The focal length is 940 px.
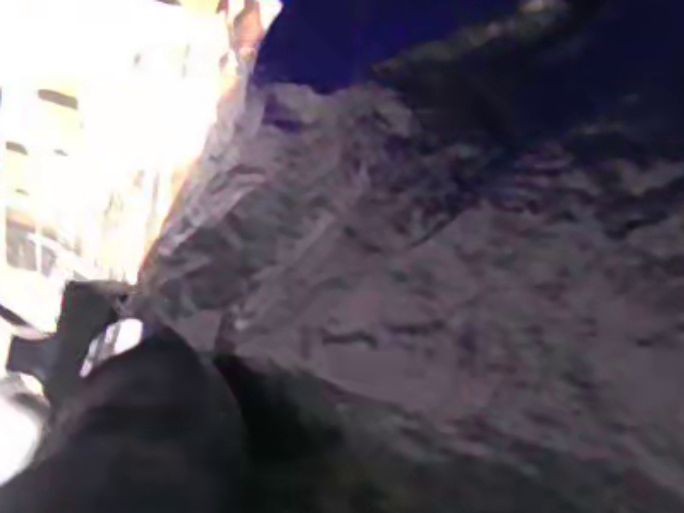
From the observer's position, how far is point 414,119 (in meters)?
0.118

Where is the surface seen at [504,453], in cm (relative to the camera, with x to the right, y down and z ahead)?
(1.7, 2.1, 9.8)

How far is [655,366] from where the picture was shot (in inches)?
3.89

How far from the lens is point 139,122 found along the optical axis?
2.023 m

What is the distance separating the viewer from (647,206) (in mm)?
108

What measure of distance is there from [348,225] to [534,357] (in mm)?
28

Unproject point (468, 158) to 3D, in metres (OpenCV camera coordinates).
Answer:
(0.015, -0.011, 0.114)

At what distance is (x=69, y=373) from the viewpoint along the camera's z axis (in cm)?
28.0

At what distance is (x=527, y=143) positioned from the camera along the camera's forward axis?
0.374 ft

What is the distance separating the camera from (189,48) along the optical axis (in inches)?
72.20

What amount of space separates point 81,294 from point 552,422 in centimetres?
21.1

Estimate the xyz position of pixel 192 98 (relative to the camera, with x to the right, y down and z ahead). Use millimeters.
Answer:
(-276, -283, 1797)

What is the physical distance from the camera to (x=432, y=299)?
10.7 centimetres

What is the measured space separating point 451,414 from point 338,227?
0.027 meters

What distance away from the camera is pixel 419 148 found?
0.116 m
